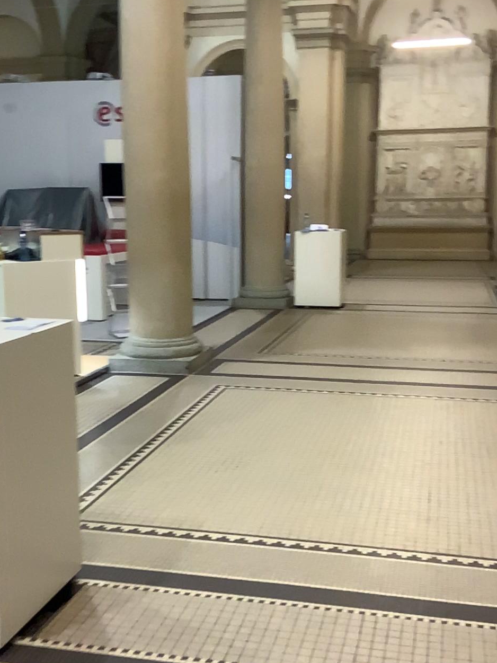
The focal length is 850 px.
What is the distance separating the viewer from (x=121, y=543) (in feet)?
11.5

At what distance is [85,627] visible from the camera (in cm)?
281

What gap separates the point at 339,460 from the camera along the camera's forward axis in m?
4.55

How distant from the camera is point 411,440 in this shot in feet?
16.0

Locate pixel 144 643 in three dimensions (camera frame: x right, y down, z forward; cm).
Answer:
(-33, 101, 272)

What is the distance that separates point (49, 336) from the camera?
9.29ft

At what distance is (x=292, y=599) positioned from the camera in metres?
3.03

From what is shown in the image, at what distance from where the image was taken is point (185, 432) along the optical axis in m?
4.99

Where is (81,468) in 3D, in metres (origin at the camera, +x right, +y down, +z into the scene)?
(-0.86, 0.71, 4.36)

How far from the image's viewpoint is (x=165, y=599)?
3.02 m

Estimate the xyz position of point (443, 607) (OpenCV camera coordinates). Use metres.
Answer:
(0.69, 0.98, 2.97)

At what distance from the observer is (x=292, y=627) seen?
2828mm
